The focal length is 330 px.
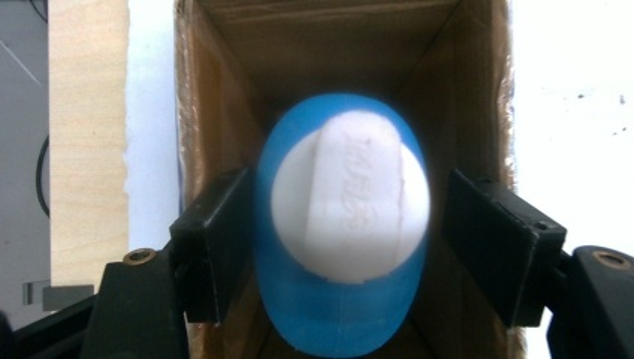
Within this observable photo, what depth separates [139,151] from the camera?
265 mm

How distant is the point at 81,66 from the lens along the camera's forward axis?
0.902 ft

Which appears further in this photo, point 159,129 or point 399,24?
point 159,129

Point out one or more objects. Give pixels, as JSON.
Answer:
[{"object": "box", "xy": [225, 90]}]

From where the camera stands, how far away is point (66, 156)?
271 millimetres

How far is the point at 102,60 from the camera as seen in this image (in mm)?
274

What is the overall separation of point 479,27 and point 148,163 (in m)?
0.25

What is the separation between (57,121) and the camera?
0.897ft

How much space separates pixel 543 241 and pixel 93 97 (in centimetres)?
32.4

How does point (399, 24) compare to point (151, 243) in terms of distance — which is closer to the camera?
point (399, 24)

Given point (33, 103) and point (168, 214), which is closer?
point (168, 214)

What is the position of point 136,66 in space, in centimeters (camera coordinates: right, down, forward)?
(-15.0, -9.4, 26.8)

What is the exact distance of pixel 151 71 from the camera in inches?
10.55

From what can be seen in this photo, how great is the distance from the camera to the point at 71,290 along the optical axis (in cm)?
26.6

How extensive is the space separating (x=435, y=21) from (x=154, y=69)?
226 millimetres

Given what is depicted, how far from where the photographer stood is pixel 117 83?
272 millimetres

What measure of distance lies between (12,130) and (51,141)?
3.586 feet

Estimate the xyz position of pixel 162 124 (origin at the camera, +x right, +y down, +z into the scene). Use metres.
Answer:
(-0.127, -0.045, 0.266)
